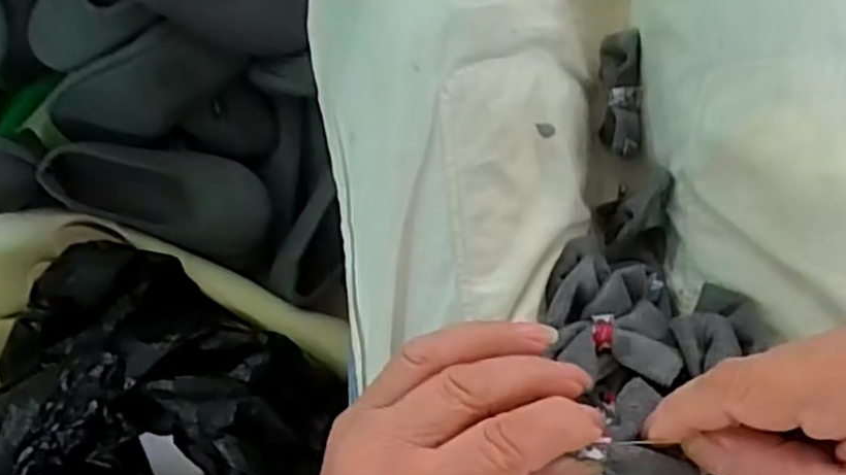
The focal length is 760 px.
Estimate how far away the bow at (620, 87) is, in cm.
43.4
